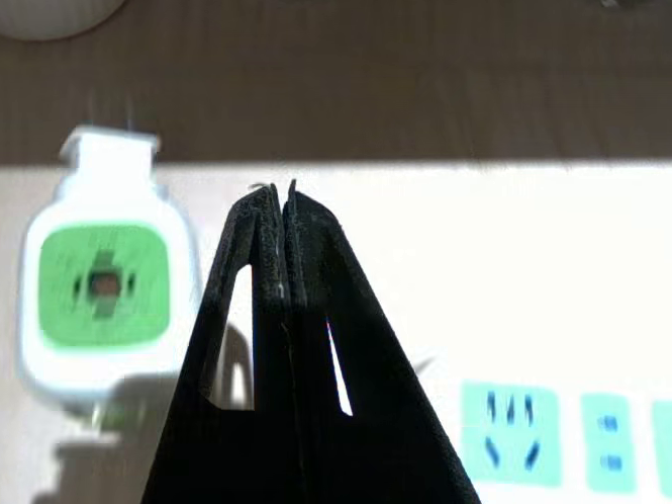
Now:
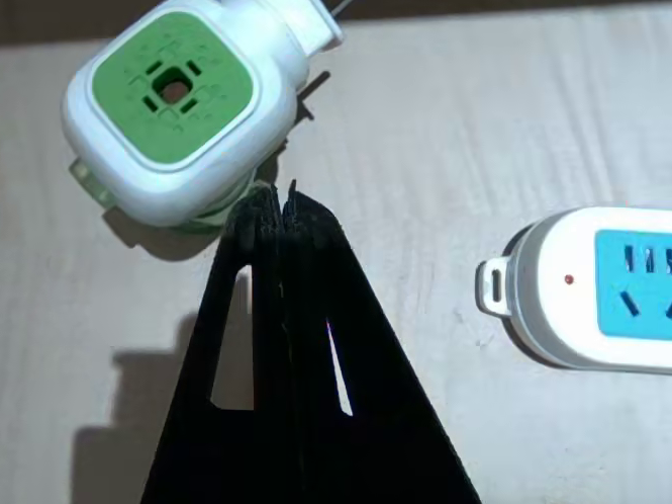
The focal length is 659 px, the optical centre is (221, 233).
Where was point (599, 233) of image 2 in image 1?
[465, 382]
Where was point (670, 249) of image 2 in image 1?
[528, 400]
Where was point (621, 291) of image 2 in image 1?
[486, 439]
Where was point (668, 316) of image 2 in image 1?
[526, 466]
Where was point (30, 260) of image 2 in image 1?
out of view
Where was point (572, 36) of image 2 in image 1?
[451, 189]
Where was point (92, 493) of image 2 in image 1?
out of view
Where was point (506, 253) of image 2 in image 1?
hidden
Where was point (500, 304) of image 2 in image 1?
hidden
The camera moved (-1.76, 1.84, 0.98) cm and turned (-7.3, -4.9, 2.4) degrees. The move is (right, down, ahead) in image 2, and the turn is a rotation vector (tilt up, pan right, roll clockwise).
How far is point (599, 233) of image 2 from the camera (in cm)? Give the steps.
Match in image 1: (465, 382)
Lens distortion: small
Without the rotation = (465, 382) rotated by (7.3, 4.9, -2.4) degrees = (530, 288)
Shift in x = 530 - 599 = -69 px
Pixels from centre = 530 - 221 = 309 px
Depth = (focal length × move right - pixels from centre × move ahead) / shift = (659 × (-1.76) - 309 × 0.98) / (-69) = (-1159.84 - 302.82) / (-69) = -1462.66 / (-69) = 21.2 cm
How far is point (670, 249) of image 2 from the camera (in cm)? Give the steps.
Match in image 1: (528, 400)
Lens distortion: small
Without the rotation = (528, 400) rotated by (7.3, 4.9, -2.4) degrees = (597, 304)
Shift in x = 597 - 670 = -73 px
Pixels from centre = 597 - 221 = 376 px
Depth = (focal length × move right - pixels from centre × move ahead) / shift = (659 × (-1.76) - 376 × 0.98) / (-73) = (-1159.84 - 368.48) / (-73) = -1528.32 / (-73) = 20.9 cm
